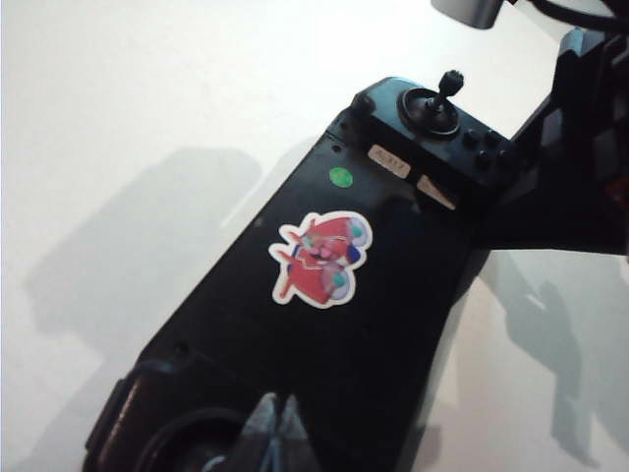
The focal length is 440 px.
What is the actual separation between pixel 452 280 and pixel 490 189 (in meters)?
0.05

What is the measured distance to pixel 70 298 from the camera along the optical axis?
0.488ft

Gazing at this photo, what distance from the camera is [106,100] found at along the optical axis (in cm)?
18.9

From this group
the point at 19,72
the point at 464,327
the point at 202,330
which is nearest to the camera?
the point at 202,330

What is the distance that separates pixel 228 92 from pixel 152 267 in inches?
3.94

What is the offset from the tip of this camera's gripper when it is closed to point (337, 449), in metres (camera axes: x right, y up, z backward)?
(0.013, -0.022, -0.031)

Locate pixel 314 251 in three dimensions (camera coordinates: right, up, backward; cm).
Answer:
(-0.3, -0.5, -16.1)

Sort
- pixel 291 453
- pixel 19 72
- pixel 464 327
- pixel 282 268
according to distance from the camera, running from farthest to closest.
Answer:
pixel 464 327
pixel 19 72
pixel 282 268
pixel 291 453

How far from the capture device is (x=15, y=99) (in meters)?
0.17

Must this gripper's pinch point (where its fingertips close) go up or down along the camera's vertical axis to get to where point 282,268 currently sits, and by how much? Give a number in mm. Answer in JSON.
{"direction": "up", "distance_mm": 27}

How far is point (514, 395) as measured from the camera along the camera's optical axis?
20.5 cm

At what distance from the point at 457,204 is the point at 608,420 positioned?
0.14 meters

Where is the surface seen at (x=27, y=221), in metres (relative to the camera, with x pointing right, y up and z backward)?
(-0.102, 0.005, -0.154)

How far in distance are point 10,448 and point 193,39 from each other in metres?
0.19

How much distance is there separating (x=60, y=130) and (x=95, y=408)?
0.11 meters

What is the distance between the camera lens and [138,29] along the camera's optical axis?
0.703 ft

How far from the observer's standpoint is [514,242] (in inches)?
7.26

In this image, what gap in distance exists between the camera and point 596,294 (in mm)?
264

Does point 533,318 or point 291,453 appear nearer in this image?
point 291,453

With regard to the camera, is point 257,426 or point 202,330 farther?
point 202,330

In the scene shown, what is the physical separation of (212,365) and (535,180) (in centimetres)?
13.2

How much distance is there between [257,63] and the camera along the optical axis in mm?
237

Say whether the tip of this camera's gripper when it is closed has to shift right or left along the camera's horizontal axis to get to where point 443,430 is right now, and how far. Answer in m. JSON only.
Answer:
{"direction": "right", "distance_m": 0.058}

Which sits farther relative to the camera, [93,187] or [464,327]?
[464,327]

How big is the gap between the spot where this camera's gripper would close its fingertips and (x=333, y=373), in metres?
0.05

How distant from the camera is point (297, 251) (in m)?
0.16

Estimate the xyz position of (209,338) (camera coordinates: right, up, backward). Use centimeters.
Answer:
(-3.3, -3.0, -13.2)
